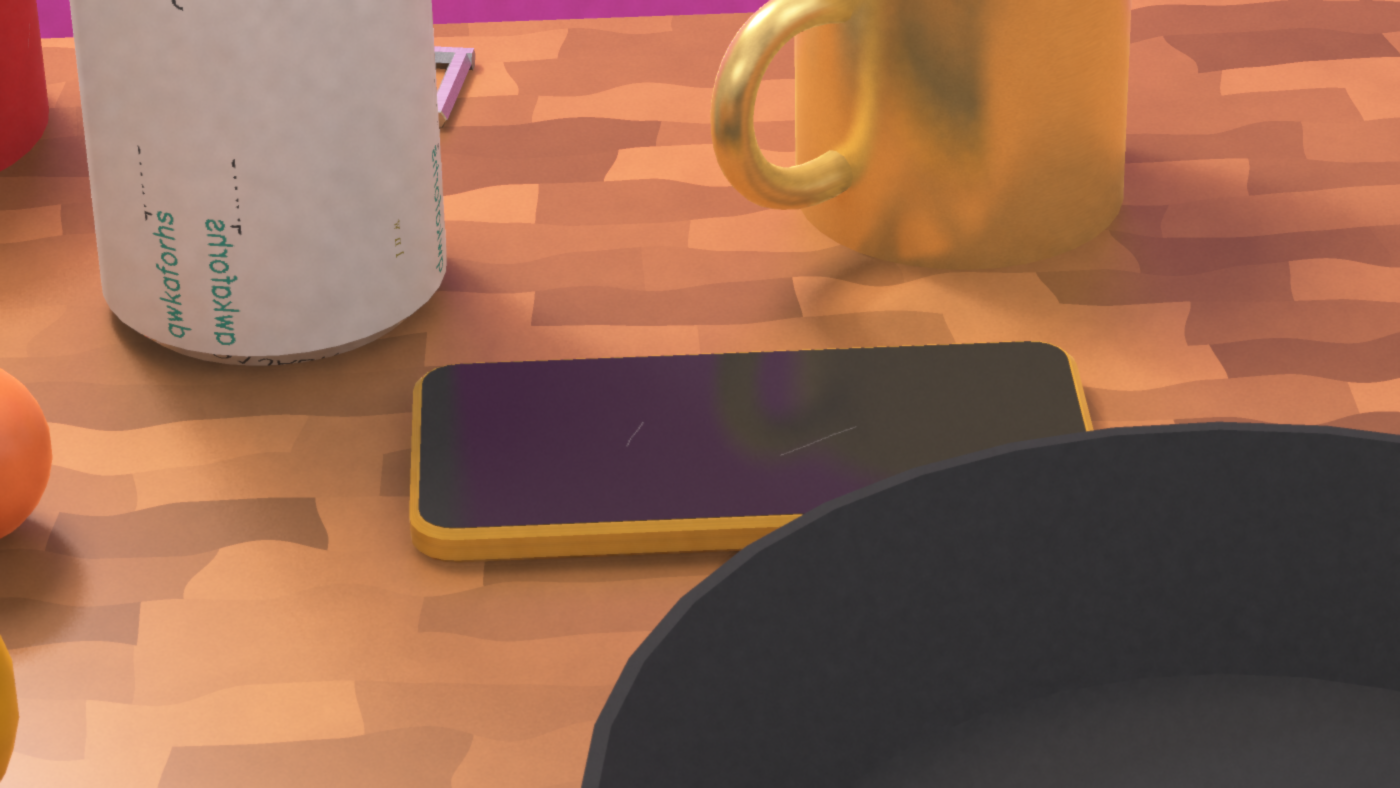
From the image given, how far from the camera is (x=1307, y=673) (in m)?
0.761

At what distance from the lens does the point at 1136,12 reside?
3.366 ft

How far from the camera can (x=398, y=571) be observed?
0.806 m

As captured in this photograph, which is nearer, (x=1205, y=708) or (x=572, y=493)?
(x=1205, y=708)

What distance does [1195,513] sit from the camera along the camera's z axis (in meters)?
0.762

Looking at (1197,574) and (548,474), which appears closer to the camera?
(1197,574)

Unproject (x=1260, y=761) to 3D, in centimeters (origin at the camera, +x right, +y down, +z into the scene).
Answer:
(10.5, 6.9, 73.8)

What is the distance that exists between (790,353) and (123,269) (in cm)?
15.0

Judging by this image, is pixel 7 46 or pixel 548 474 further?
pixel 7 46

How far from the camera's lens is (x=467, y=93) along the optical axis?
39.09 inches

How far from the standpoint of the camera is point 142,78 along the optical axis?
2.759ft

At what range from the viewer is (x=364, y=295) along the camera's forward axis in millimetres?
871

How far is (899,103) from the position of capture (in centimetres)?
89.2

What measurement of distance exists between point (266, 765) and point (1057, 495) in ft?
0.527

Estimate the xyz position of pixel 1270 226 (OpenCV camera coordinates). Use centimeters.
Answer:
(13.5, -4.0, 92.5)

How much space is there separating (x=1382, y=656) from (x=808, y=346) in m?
0.175

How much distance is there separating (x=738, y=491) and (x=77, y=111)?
0.256m
